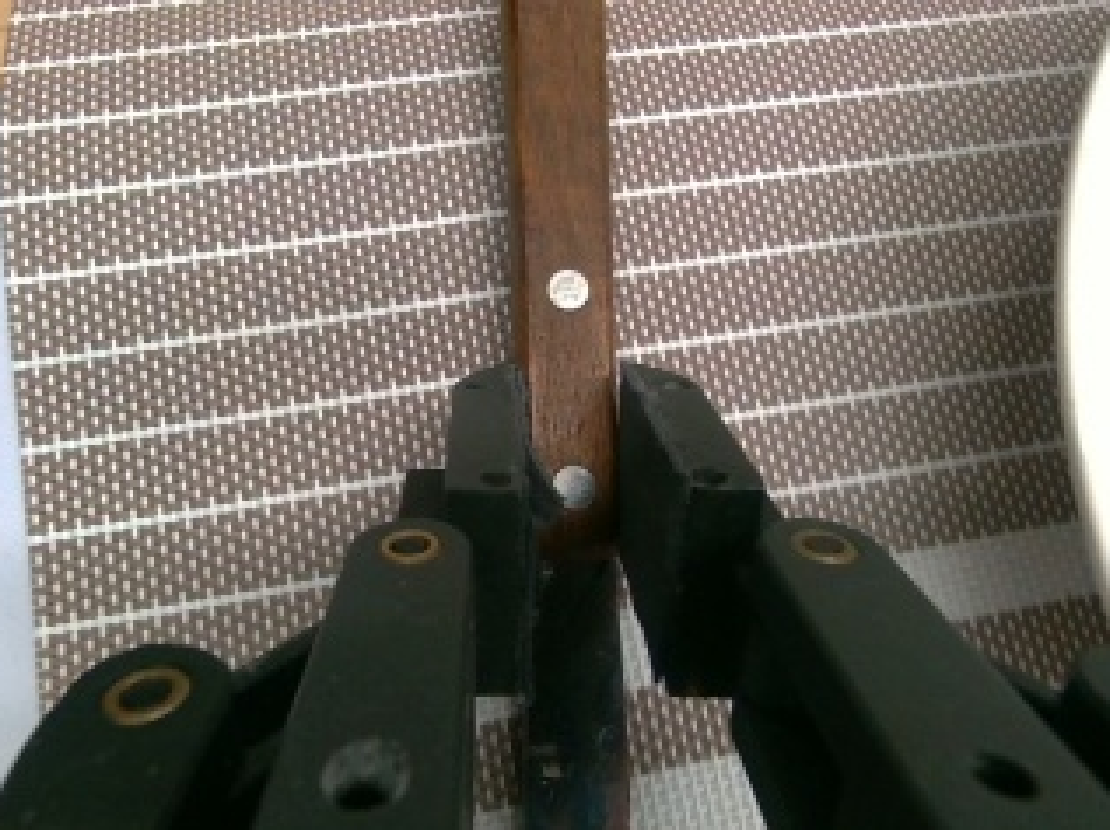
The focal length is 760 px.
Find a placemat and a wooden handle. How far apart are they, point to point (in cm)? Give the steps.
Placemat: at (253, 141), depth ≈ 12.6 cm
Wooden handle: at (569, 390), depth ≈ 9.7 cm
Difference across the image ≈ 6.5 cm
Depth difference = 12.6 - 9.7 = 2.9 cm
Total distance = sqrt(difference across the image^2 + depth difference^2) = sqrt(6.5^2 + 2.9^2) = 7.1 cm
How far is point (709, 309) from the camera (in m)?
0.123
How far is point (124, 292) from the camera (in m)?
0.119
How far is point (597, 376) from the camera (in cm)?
9.7
